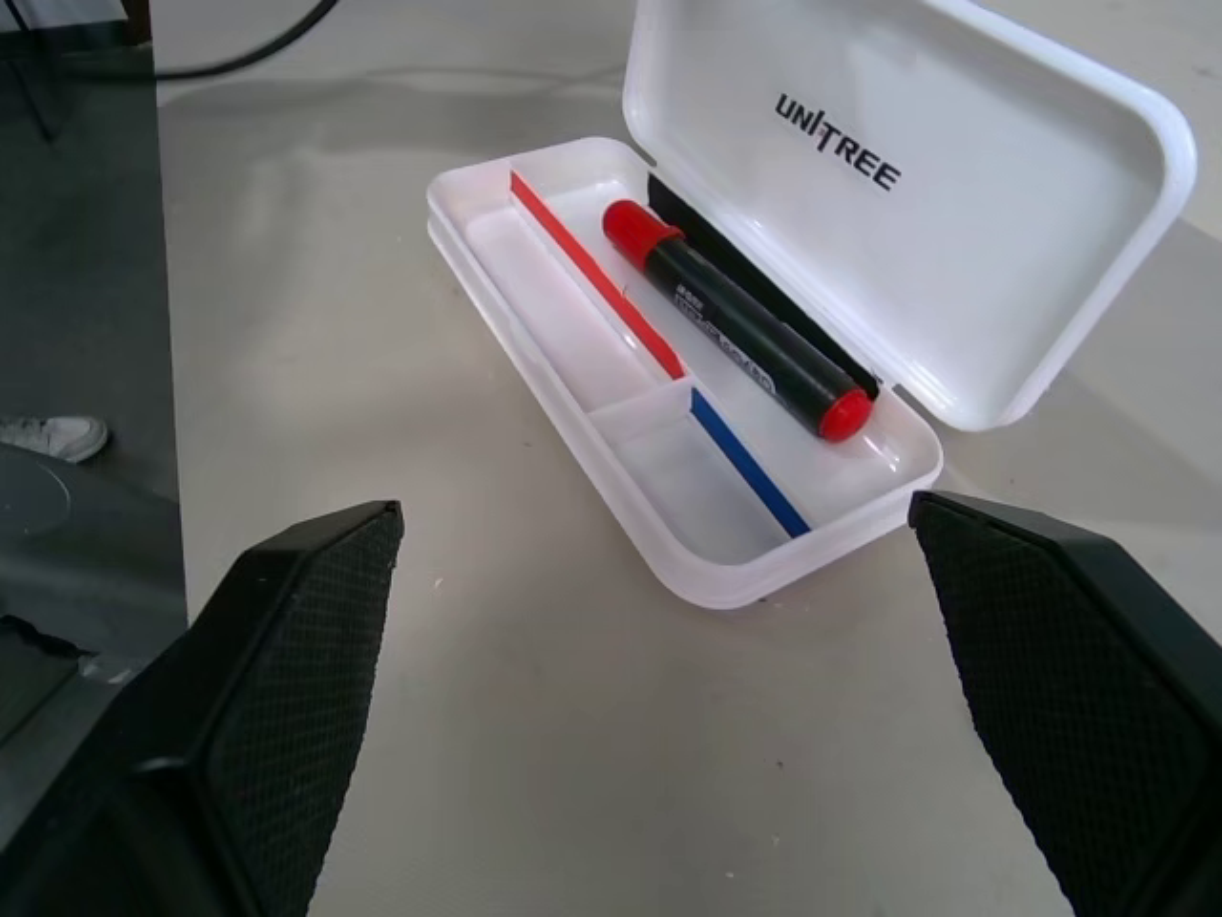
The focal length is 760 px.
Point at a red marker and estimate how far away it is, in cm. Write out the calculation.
Pixel: (778, 358)
Edge pixels: (715, 340), (751, 299)
Size in the image = √((751 − 715)² + (340 − 299)²) = 55 px
Physical size ≈ 1.8 cm
Depth = focal length × physical size / size in the image = 760 × 1.8 / 55 = 24.9 cm
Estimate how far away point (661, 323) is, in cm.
27.6
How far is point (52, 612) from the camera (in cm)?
37.2
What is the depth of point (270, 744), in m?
0.063
